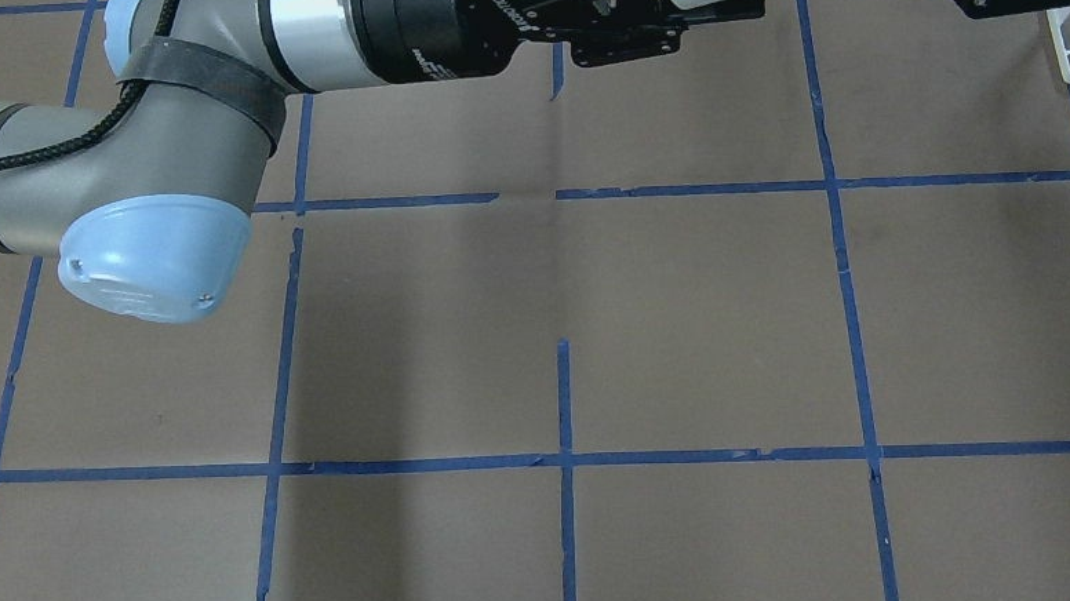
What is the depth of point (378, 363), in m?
0.831
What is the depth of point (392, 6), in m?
0.439
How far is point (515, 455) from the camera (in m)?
0.790
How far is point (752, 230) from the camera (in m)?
0.862
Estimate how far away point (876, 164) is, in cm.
87.6
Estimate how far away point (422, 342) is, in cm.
83.3
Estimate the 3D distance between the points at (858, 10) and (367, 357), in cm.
57.6
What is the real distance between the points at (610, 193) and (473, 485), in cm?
28.5
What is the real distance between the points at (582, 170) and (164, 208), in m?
0.510
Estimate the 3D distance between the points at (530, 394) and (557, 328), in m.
0.062
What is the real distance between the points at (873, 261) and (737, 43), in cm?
25.2
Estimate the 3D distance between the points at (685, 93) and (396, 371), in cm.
37.4
